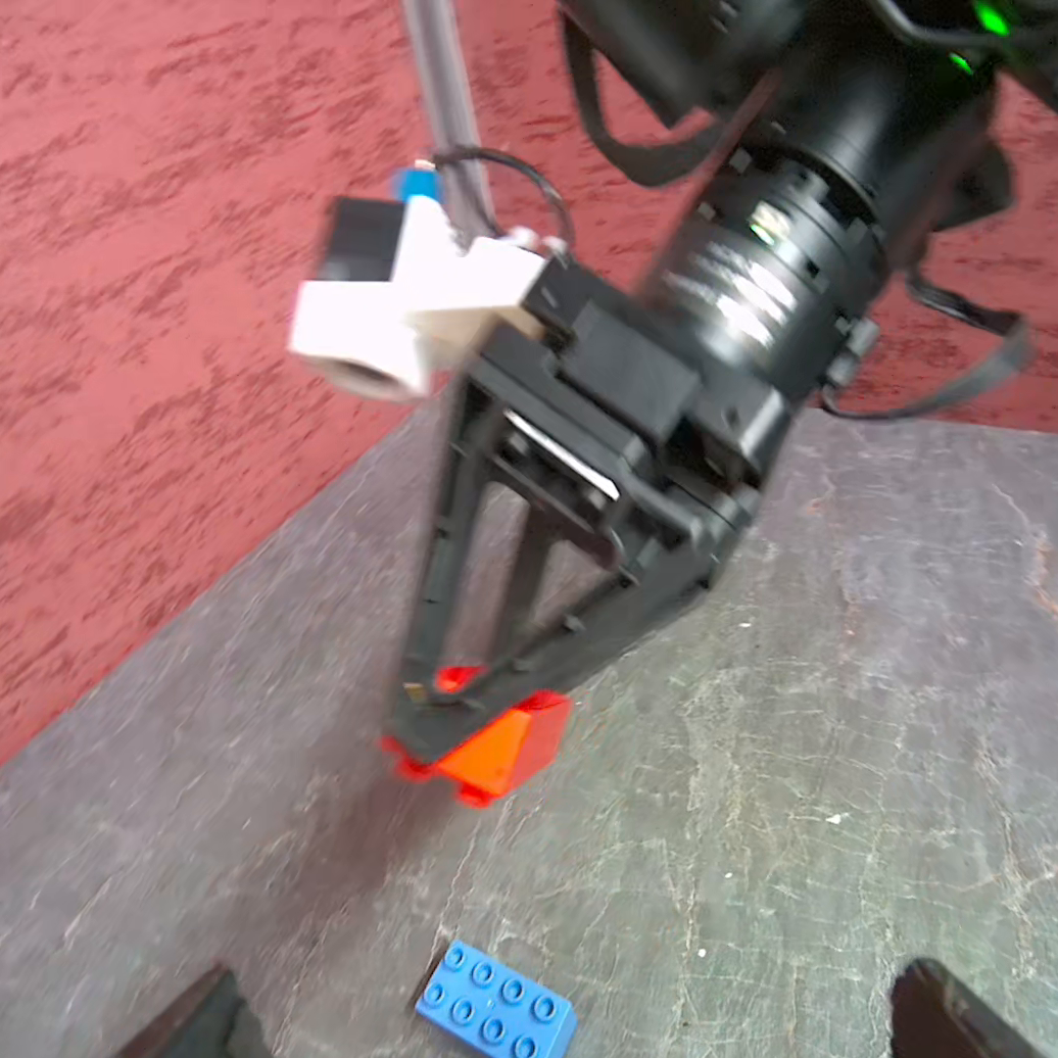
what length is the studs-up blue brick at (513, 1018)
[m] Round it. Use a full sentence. The maximum extent of the studs-up blue brick at (513, 1018) is roughly 0.07 meters.
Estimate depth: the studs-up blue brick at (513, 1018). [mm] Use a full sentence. The studs-up blue brick at (513, 1018) lies at roughly 293 millimeters from the camera.
